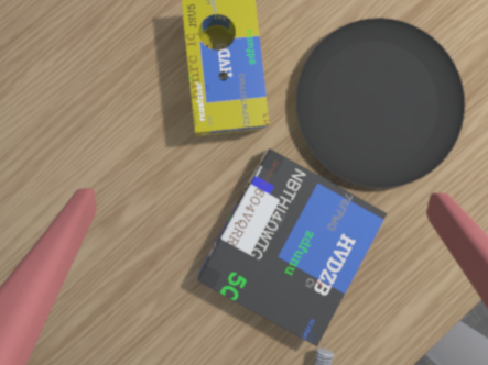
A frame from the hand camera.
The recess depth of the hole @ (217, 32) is 4.2 cm.
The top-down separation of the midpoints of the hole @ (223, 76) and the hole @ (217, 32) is 3.8 cm.
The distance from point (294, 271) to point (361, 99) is 17.2 cm.
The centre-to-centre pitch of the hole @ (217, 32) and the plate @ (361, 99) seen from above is 16.0 cm.
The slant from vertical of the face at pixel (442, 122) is 63 degrees.
